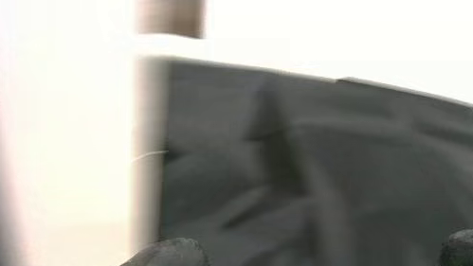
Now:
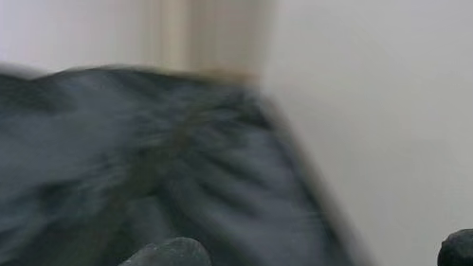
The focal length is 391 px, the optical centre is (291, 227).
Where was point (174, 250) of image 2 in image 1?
on the gripper
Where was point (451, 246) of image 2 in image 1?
on the gripper
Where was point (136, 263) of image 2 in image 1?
on the gripper
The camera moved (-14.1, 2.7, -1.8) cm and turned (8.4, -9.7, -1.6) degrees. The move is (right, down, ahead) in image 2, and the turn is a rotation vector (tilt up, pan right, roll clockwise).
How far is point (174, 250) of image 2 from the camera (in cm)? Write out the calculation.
Match in image 1: it moves with the camera, so can't triangulate
Depth by eye ≈ 8.4 cm
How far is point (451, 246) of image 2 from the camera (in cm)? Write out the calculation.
Match in image 1: it moves with the camera, so can't triangulate
Depth by eye ≈ 9.4 cm
